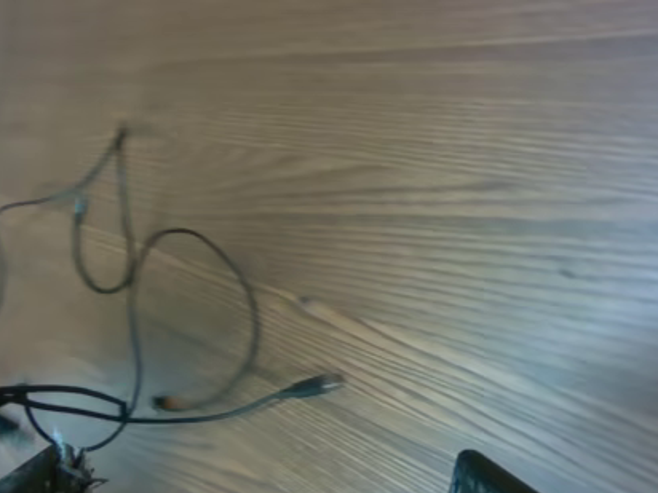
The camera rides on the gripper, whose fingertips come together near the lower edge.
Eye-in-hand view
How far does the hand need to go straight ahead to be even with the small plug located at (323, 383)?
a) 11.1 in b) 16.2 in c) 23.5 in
a) 11.1 in
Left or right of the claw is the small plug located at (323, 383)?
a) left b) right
b) right
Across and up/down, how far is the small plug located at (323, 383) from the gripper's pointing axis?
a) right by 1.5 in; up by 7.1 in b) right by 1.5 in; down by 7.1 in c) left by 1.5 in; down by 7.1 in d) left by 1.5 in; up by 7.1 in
b) right by 1.5 in; down by 7.1 in
